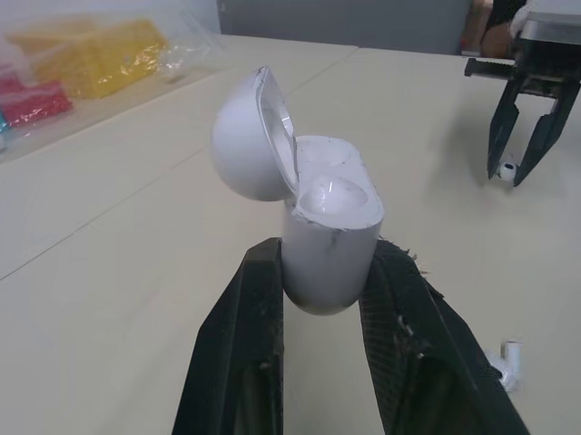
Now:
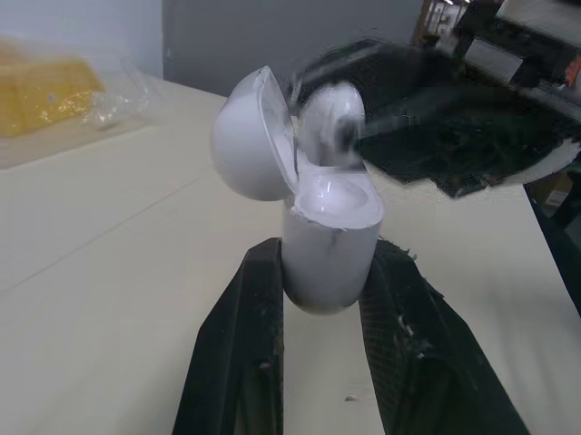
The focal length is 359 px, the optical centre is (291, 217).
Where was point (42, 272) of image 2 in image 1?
[137, 191]
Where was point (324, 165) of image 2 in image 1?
moved
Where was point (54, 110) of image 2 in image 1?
[130, 64]
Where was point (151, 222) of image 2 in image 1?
hidden
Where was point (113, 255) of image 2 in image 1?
[193, 175]
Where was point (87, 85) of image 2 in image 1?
[154, 40]
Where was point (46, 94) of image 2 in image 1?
[122, 52]
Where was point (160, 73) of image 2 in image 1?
[217, 28]
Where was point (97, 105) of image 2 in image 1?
[165, 57]
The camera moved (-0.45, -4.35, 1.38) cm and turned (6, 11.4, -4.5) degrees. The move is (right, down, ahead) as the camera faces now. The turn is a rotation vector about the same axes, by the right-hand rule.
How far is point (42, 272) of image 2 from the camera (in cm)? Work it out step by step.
In image 1: (137, 191)
Lens distortion: small
Without the rotation = (137, 191) rotated by (-6, -11.4, 4.5) degrees = (46, 212)
Parallax in y = 212 - 272 = -60 px
Pixels from centre = 212 - 217 = -5 px
Depth = (focal length · move down - pixels from centre · move ahead) / parallax = (359 · (-4.35) - (-5) · 1.38) / (-60) = (-1561.65 - (-6.9)) / (-60) = -1554.75 / (-60) = 25.9 cm
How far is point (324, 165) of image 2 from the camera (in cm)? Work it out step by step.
In image 1: it moved, so can't triangulate
Depth by eye ≈ 8.0 cm
